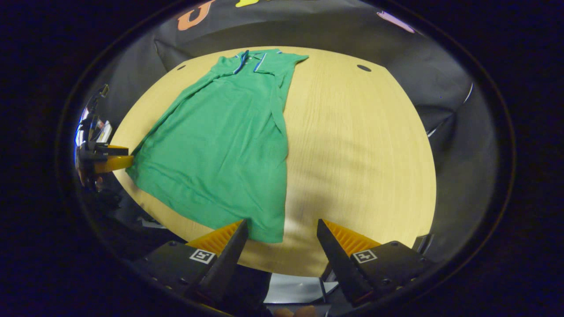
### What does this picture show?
A fisheye view shows a green shirt laid on a light wooden table, with black-and-yellow gripper jaws at the bottom edge.

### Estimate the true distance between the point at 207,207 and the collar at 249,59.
Approximately 47.6 cm

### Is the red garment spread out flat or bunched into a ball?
It's green, not red, and it's spread out.

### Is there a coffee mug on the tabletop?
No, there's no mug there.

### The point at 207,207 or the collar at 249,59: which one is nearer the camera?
The point at 207,207

